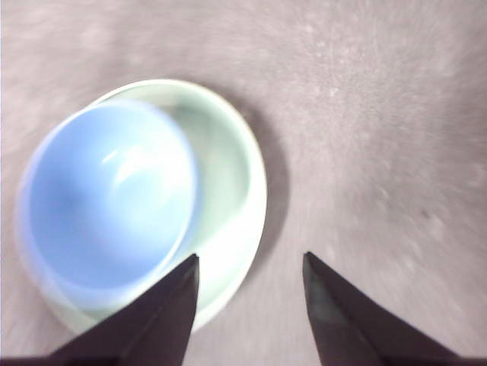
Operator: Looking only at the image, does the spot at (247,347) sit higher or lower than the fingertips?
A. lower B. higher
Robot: A. lower
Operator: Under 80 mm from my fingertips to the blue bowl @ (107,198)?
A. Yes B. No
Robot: B. No
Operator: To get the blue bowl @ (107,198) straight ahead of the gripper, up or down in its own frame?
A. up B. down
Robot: B. down
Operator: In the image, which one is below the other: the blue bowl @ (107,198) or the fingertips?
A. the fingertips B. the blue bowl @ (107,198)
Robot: A. the fingertips
